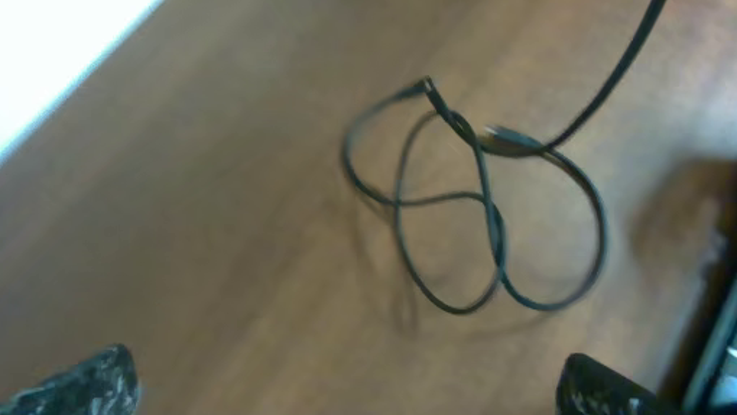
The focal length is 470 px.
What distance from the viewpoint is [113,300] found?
469 mm

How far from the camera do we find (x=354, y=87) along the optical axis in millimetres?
534

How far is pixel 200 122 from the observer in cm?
55.1

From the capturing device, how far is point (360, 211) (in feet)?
1.525

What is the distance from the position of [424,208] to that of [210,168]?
0.243 metres

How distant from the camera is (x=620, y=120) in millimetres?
461

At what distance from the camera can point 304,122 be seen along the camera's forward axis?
524 millimetres

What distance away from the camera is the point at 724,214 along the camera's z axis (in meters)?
0.407

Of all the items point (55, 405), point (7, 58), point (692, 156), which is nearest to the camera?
point (55, 405)

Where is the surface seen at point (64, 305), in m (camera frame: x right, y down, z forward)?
(-0.316, 0.102, 0.475)

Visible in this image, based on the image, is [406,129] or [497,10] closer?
[406,129]

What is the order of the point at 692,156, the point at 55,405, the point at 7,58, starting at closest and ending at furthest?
the point at 55,405, the point at 692,156, the point at 7,58

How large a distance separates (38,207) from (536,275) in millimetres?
551

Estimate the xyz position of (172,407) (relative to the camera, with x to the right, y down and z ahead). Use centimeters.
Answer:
(-17.5, 17.9, 41.3)

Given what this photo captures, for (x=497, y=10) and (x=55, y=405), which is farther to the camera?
(x=497, y=10)

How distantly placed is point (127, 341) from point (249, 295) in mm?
128

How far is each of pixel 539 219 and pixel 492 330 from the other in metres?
0.112

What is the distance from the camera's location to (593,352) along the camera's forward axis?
378 mm

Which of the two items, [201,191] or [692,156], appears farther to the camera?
[201,191]

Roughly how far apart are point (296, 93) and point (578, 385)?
50.1 cm

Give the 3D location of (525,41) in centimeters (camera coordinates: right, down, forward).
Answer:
(17.3, -18.3, 52.1)

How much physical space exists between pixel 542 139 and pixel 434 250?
0.157 meters

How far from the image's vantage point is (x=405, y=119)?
1.650 ft
